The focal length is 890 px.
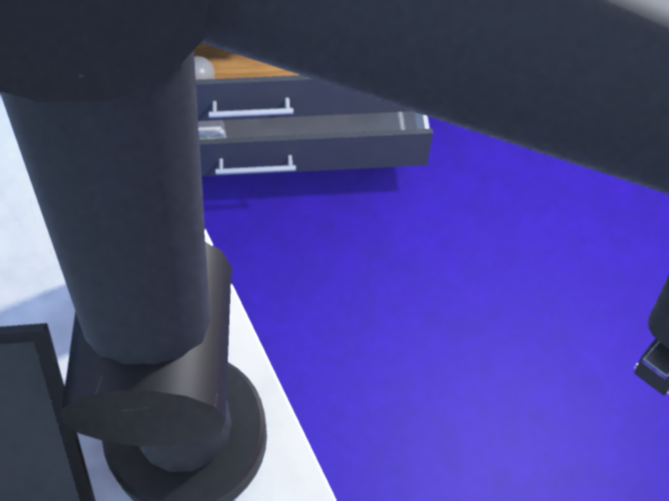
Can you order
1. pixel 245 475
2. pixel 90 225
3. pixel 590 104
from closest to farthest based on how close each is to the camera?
pixel 590 104, pixel 90 225, pixel 245 475

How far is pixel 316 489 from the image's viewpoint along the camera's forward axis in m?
0.734

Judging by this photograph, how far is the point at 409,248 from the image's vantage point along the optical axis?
194.6 centimetres

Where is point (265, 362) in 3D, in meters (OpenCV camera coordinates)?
(-0.061, 0.100, 0.791)

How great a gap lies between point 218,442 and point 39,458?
133 millimetres

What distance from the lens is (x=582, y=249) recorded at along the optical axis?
76.84 inches

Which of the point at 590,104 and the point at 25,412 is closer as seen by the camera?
the point at 590,104

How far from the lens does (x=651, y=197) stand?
6.644 ft

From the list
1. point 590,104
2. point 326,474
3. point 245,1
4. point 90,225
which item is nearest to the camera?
point 245,1

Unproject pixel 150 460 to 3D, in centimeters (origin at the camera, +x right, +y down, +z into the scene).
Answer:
(-14.4, 16.5, 69.9)

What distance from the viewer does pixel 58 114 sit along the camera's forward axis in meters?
0.326

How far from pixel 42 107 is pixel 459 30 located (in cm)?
15.3

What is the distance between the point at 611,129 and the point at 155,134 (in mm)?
179

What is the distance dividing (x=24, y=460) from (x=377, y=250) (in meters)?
1.343

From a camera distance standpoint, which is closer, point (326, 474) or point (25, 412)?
point (25, 412)

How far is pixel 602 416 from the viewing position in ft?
5.760

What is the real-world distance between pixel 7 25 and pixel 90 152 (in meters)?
0.086

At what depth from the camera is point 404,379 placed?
70.42 inches

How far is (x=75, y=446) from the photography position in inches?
25.30

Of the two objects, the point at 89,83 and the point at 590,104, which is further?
the point at 590,104

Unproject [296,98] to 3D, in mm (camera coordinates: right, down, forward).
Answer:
(-74, -295, 1723)

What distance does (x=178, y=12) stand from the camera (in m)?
0.262

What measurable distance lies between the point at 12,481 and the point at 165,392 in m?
0.216
